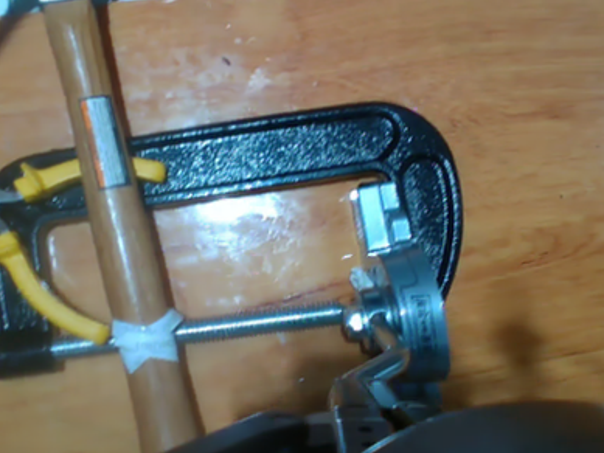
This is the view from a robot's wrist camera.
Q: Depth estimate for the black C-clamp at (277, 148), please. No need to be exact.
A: 435 millimeters
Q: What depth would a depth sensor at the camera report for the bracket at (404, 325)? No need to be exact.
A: 364 millimeters
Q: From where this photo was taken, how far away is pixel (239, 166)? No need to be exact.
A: 433 millimeters
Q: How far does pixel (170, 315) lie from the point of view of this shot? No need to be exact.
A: 400 millimeters
